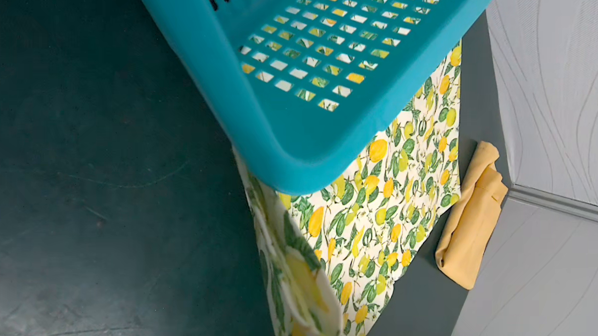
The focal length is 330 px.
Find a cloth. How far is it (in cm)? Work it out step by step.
Location: (473, 217)
Endpoints: (451, 278), (497, 151)
Size in pixels = √((497 − 451)² + (278 − 151)²) = 135 px
Physical size ≈ 21.5 cm
Distance from the camera = focal length × physical size ÷ size in pixels = 330 × 21.5 ÷ 135 = 52.6 cm
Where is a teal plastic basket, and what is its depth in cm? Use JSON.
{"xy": [311, 7], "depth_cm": 19.6}
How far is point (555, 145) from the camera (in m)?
0.645
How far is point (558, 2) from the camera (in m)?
0.412
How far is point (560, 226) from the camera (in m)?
0.779
